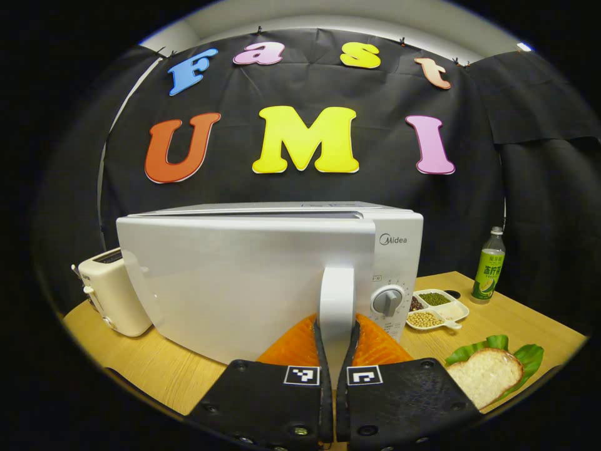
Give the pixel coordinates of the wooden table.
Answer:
[146,369]

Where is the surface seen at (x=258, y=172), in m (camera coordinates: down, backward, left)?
(-0.187, -0.606, 0.138)

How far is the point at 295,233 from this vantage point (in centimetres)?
13.7

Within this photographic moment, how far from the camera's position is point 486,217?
558mm

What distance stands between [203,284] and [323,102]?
2.383 feet

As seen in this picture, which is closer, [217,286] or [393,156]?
[217,286]

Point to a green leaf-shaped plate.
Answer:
[531, 356]

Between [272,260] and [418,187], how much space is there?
0.626 metres

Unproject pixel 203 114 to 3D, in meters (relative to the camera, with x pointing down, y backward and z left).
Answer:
(-0.448, -0.565, 0.377)

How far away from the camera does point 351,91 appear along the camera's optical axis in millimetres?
584

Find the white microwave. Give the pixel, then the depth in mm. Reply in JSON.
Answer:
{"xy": [239, 276], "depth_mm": 150}

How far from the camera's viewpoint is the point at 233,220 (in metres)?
0.147

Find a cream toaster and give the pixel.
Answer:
(115, 294)

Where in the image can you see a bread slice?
(484, 376)

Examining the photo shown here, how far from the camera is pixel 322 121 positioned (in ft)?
1.953

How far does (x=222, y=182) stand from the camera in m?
0.598

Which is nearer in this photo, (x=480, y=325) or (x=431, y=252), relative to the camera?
(x=480, y=325)

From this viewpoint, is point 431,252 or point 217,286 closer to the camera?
point 217,286

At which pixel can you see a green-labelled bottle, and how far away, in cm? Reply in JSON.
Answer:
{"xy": [487, 272], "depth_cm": 27.3}

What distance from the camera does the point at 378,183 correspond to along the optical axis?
0.589 meters

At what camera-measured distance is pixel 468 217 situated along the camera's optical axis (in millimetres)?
570

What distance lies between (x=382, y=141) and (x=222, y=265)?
650mm

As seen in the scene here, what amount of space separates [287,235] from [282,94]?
70.7 centimetres
